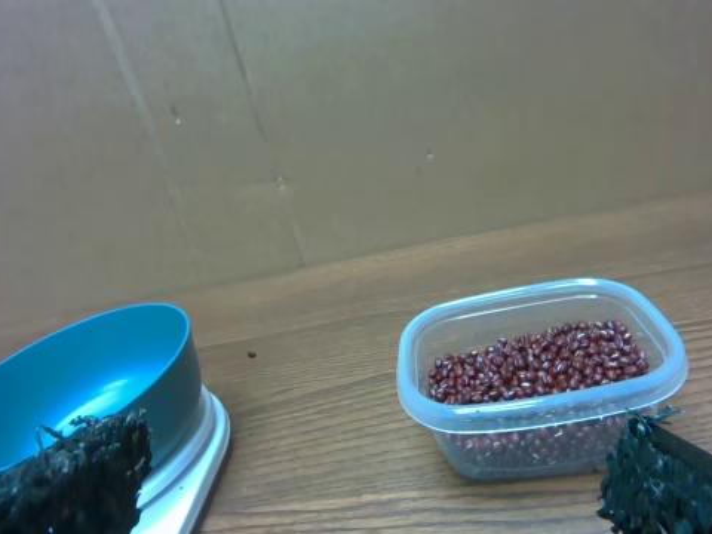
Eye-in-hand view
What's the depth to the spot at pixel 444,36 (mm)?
517

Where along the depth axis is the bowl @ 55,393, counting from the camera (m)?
0.386

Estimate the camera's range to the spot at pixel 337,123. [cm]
57.1

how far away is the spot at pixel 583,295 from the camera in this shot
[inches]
12.6

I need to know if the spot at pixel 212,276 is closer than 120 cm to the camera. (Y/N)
Y.

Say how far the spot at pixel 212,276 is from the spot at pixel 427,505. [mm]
477

